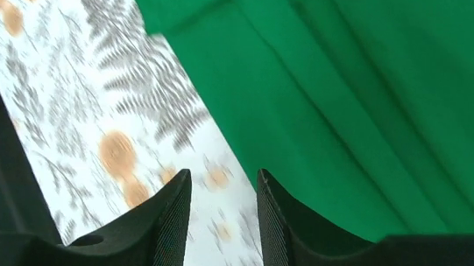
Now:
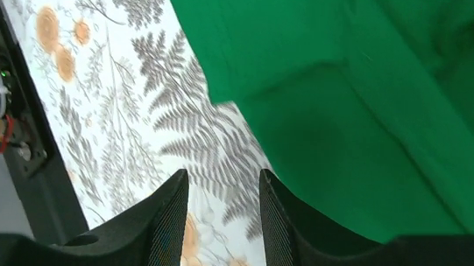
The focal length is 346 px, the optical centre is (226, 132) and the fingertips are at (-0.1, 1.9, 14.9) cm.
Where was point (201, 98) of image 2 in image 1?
[138, 39]
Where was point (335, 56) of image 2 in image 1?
out of view
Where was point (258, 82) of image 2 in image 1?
[182, 18]
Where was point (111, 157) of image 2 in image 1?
[58, 101]
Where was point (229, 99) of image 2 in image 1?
[160, 31]
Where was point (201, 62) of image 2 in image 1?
[139, 4]
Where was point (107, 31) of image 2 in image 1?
out of view
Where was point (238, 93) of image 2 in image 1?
[166, 24]
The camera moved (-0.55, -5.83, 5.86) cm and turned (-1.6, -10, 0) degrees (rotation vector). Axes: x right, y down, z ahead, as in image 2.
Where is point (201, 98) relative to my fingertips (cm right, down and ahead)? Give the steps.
Same point in image 1: (138, 39)
Lens distortion: small
Corrected for the turn = (138, 39) rotated by (1.6, 10, 0) degrees = (200, 31)
Parallax in y = 31 - 98 = -67 px
Pixels from centre = 31 - 132 = -101 px
Depth = (focal length * move down - pixels from centre * move ahead) / parallax = (346 * (-5.83) - (-101) * 5.86) / (-67) = (-2017.18 - (-591.86)) / (-67) = -1425.32 / (-67) = 21.3 cm
Right of the camera = (x - centre x) * depth / focal length = (201 - 226) * 21.3 / 346 = -1.5 cm
Down from the camera = (y - centre y) * depth / focal length = (98 - 132) * 21.3 / 346 = -2.1 cm
Offset = (right, down, depth) - fingertips = (-1.5, -2.1, 21.3) - (-0.1, 1.9, 14.9) = (-1.4, -4.0, 6.4) cm
Between the fingers? no
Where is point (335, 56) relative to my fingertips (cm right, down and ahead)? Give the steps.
Same point in image 1: out of view, so can't triangulate
Estimated depth ~ 14.1 cm
Right of the camera = (x - centre x) * depth / focal length = (335 - 226) * 14.1 / 346 = 4.4 cm
Down from the camera = (y - centre y) * depth / focal length = (56 - 132) * 14.1 / 346 = -3.1 cm
Offset = (right, down, depth) - fingertips = (4.4, -3.1, 14.1) - (-0.1, 1.9, 14.9) = (4.5, -5.0, -0.8) cm
Between the fingers? no
